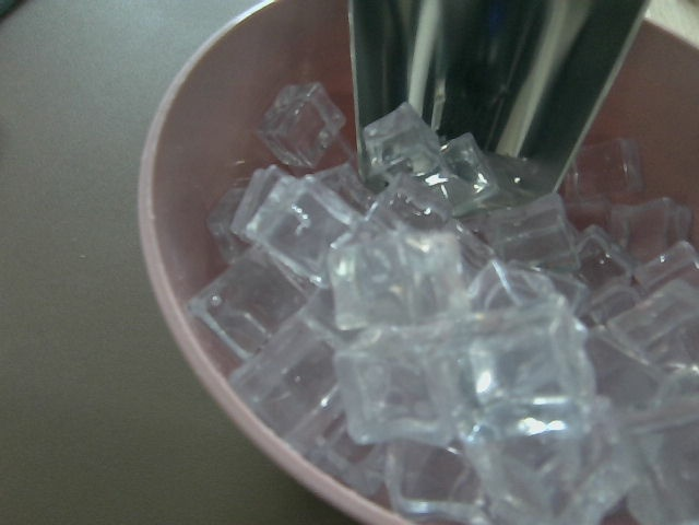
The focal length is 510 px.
**Question:** Find the distance between the point at (42, 73) and the point at (11, 483).
[a] 21.6 cm
[b] 9.9 cm
**Answer:** [a] 21.6 cm

**Question:** Give me the depth of the point at (127, 276).
[a] 13.3 cm
[b] 21.9 cm
**Answer:** [b] 21.9 cm

**Question:** Is the point at (198, 67) more distant from the camera than 20 cm?
[a] Yes
[b] No
**Answer:** [b] No

**Question:** Say the depth of the point at (42, 73).
[a] 28.0 cm
[b] 59.2 cm
[c] 13.2 cm
[d] 6.2 cm
**Answer:** [a] 28.0 cm

**Question:** Camera-to-point at (236, 60) range?
[a] 2.3 cm
[b] 8.6 cm
[c] 16.8 cm
[d] 4.5 cm
**Answer:** [c] 16.8 cm

**Question:** Which one's further back, the point at (199, 130) or the point at (167, 369)?
[a] the point at (199, 130)
[b] the point at (167, 369)
**Answer:** [b] the point at (167, 369)

**Question:** Range to the point at (11, 483)?
[a] 17.4 cm
[b] 7.8 cm
[c] 5.2 cm
[d] 11.6 cm
**Answer:** [a] 17.4 cm

**Question:** how far away is the point at (236, 60) from the point at (167, 369)
[a] 5.8 cm
[b] 1.4 cm
[c] 2.8 cm
[d] 11.8 cm
**Answer:** [d] 11.8 cm

